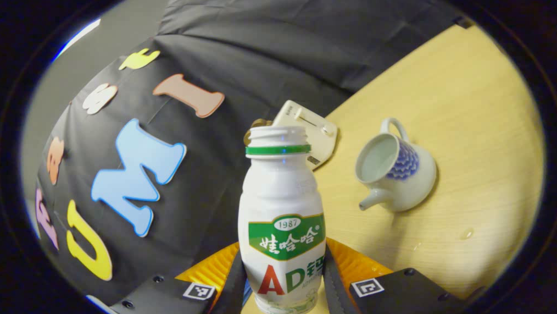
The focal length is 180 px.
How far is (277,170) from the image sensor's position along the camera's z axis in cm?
9.1

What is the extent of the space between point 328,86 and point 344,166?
1.303 ft

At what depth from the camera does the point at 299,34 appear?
1.651 feet

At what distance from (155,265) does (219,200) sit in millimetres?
343

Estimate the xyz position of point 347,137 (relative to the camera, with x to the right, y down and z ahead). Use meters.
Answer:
(0.174, -0.057, 0.418)

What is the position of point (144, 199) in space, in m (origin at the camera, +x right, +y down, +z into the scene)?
(-0.402, 0.137, 0.398)

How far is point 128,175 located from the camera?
0.399 m

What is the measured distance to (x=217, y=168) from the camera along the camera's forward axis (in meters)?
0.515

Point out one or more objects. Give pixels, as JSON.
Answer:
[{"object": "table", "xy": [477, 128]}, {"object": "teapot", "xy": [397, 169]}, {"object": "toaster", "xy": [311, 131]}, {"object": "water bottle", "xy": [281, 222]}]

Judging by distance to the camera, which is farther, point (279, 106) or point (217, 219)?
point (279, 106)

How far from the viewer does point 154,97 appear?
1.718ft

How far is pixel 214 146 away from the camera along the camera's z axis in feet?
1.763

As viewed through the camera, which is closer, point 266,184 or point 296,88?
point 266,184

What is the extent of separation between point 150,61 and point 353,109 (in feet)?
3.060

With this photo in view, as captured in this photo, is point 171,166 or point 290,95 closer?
point 171,166

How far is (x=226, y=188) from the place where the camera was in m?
0.503

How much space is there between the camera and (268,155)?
89 millimetres

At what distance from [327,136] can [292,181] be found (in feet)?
1.097
